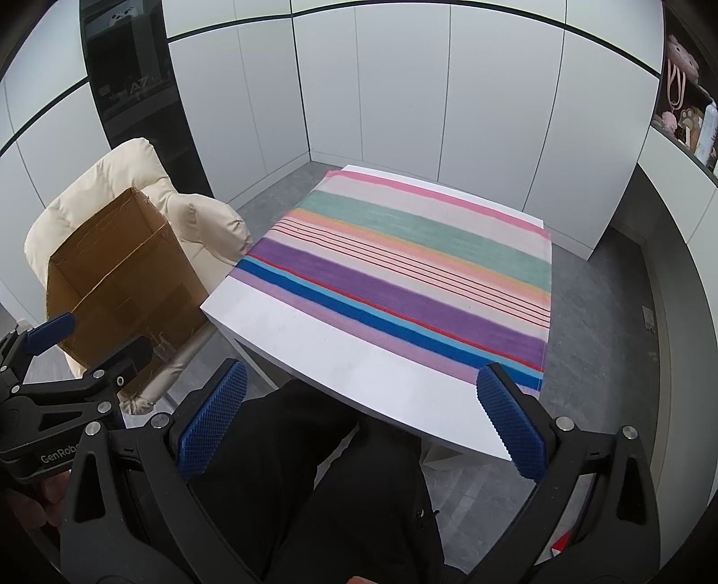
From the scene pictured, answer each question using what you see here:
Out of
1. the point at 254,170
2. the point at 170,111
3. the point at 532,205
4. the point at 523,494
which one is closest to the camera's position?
the point at 523,494

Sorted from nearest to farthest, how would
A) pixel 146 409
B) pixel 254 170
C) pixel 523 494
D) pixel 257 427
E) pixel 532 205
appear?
pixel 257 427
pixel 146 409
pixel 523 494
pixel 532 205
pixel 254 170

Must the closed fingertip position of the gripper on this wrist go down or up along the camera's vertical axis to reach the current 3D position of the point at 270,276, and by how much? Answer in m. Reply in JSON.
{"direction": "up", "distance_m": 0.048}

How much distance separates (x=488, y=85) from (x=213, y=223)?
3.740ft

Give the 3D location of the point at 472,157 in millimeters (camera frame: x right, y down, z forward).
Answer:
(533, -595, 1141)

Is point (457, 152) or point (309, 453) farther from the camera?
point (457, 152)

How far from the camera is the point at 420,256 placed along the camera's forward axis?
492 mm

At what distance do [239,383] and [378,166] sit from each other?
5.178 ft

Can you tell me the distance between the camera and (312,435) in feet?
1.13

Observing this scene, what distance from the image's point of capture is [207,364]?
2.941 feet

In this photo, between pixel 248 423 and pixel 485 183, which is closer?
pixel 248 423

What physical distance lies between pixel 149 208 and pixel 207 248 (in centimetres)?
21.3

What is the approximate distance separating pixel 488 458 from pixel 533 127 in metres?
1.19

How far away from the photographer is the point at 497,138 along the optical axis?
0.99 meters

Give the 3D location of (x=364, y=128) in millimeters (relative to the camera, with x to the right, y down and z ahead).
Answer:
(26, -851, 1358)

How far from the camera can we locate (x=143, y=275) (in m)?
0.32

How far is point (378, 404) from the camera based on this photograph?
1.090 feet

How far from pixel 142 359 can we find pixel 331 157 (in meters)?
1.75

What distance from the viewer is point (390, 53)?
950mm

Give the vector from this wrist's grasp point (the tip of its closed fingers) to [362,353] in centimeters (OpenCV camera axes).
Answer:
(0.2, 6.2, 25.0)

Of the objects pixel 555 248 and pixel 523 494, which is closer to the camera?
pixel 523 494

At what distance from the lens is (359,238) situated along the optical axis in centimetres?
52.9

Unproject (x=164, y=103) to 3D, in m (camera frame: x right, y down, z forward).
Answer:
(-0.837, -0.768, 0.766)

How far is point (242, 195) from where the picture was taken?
1426 millimetres

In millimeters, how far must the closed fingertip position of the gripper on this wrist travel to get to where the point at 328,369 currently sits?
254

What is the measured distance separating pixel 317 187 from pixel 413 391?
53.8 centimetres

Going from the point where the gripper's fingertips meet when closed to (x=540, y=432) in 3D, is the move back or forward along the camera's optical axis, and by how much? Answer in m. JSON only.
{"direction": "back", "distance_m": 0.070}
